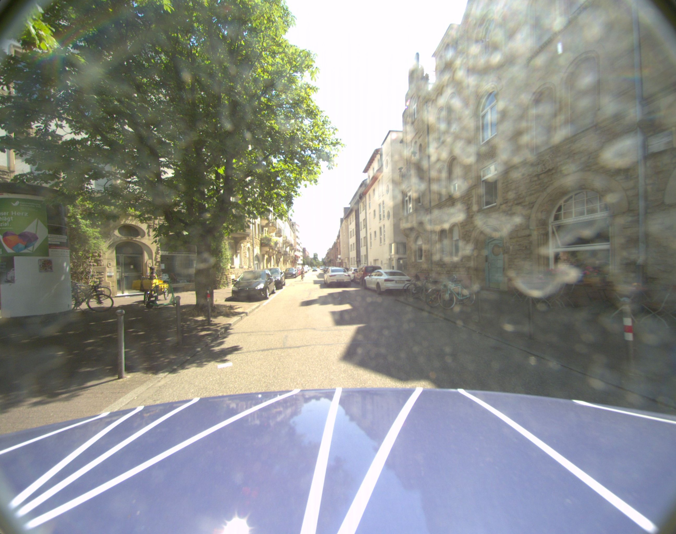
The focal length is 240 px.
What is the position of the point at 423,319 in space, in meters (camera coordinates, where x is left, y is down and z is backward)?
(-2.64, 1.57, -7.43)

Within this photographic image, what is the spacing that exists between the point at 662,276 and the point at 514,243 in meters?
4.31

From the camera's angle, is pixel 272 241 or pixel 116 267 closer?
pixel 116 267

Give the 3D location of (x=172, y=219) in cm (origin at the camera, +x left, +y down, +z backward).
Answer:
(452, -135, -642)

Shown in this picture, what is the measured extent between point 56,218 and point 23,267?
5.38 ft

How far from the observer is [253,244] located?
27.1 m

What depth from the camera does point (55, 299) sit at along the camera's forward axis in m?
7.32

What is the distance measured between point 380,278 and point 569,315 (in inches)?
311

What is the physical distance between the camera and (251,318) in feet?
27.6

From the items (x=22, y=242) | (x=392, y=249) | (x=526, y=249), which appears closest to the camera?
(x=22, y=242)

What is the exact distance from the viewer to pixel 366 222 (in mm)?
35434

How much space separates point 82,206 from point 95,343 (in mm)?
3925

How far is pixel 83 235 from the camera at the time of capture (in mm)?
11062

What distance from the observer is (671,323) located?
5.51 metres

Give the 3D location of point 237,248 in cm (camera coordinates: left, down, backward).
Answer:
(900, -186, -2105)

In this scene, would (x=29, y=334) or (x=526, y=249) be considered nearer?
(x=29, y=334)

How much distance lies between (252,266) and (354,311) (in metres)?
20.0

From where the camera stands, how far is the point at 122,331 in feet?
20.6

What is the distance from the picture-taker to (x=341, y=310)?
30.0 feet

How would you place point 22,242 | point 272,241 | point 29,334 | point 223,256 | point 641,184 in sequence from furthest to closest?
point 272,241, point 223,256, point 22,242, point 29,334, point 641,184

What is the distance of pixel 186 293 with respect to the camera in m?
15.6

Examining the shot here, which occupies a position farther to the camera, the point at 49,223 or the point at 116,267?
the point at 116,267

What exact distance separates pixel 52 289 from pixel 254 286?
21.3 ft
